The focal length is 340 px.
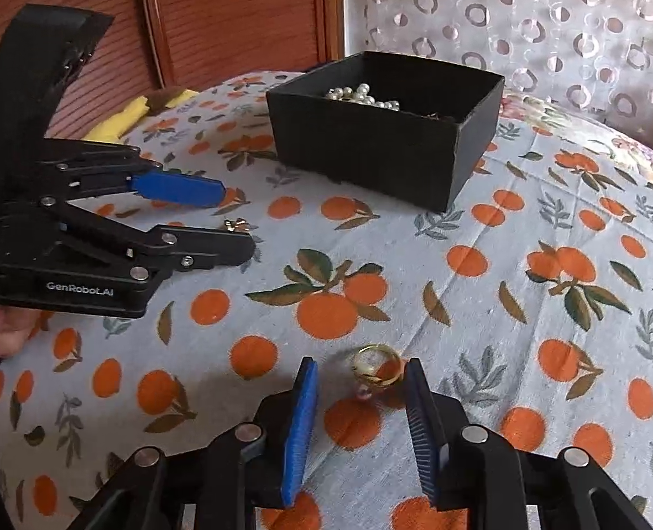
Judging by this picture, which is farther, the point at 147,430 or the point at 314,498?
the point at 147,430

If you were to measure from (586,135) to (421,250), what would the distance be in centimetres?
111.6

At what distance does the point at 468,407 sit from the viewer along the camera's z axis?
11.3 cm

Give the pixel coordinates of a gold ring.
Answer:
(377, 366)

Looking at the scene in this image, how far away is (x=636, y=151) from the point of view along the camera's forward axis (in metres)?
0.766

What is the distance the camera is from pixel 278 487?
0.060m

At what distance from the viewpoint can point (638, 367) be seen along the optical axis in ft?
0.346

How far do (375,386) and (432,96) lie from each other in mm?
233

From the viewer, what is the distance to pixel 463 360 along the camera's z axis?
4.97 inches

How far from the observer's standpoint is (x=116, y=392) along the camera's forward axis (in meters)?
0.131

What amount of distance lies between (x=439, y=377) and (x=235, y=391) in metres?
0.082

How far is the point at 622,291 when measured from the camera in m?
0.135

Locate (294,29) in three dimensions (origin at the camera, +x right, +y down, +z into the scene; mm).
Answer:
(-141, -883, 1053)

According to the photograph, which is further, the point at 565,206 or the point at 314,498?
the point at 565,206

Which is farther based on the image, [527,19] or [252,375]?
[527,19]

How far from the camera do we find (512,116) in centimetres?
89.1

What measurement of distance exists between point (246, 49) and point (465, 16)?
4.595 feet

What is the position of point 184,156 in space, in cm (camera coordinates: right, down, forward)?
(-12.8, -9.7, 27.5)
